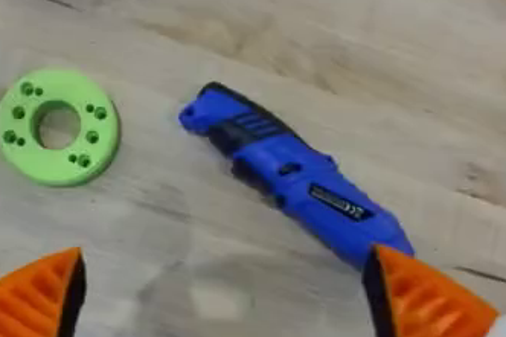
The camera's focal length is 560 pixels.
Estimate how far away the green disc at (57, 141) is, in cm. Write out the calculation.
True span: about 8.7 cm
Edges: (57, 70), (57, 185)
Span in pixels = 185 - 70 = 115 px
Depth = focal length * true span / span in pixels = 560 * 8.7 / 115 = 42.4 cm
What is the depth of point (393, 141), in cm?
45.2
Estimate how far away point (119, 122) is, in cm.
43.7
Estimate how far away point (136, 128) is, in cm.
43.9
